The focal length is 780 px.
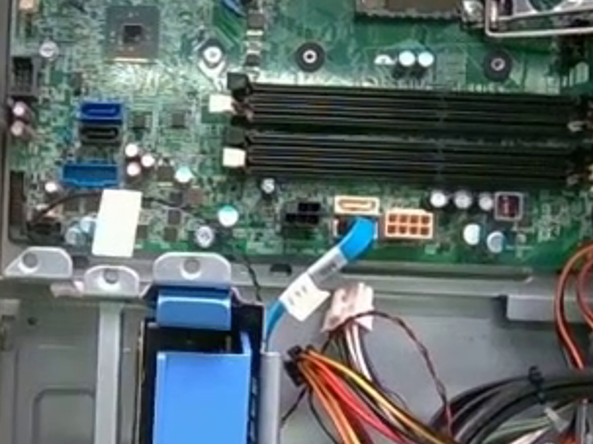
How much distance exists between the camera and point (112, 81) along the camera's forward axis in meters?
0.318

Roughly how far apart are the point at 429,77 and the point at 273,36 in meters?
0.065

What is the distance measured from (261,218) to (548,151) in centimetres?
11.6

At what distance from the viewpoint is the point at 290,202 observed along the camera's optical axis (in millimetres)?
312

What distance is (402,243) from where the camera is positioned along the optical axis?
1.065ft

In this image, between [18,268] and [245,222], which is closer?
[18,268]

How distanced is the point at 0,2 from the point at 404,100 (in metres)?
0.163

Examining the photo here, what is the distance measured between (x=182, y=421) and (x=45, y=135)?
181 millimetres

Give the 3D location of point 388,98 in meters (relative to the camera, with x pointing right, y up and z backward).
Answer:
(0.035, 0.048, -0.326)

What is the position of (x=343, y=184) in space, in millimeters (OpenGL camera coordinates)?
(18, 14, -325)

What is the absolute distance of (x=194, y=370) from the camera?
17.0cm

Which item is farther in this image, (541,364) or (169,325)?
(541,364)

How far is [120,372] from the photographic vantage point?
0.572 ft

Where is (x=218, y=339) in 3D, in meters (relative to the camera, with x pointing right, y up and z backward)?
(-0.018, -0.027, -0.175)

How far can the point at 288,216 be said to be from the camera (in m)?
0.312

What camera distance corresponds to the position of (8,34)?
31.0 cm

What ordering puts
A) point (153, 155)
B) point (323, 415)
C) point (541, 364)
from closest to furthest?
point (323, 415), point (153, 155), point (541, 364)

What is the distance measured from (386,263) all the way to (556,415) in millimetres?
87

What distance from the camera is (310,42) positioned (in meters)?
0.329

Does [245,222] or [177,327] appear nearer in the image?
[177,327]

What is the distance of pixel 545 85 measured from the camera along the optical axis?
0.341m

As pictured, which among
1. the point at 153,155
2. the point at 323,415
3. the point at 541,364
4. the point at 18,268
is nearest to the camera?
the point at 18,268

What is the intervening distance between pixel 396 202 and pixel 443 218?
20 millimetres
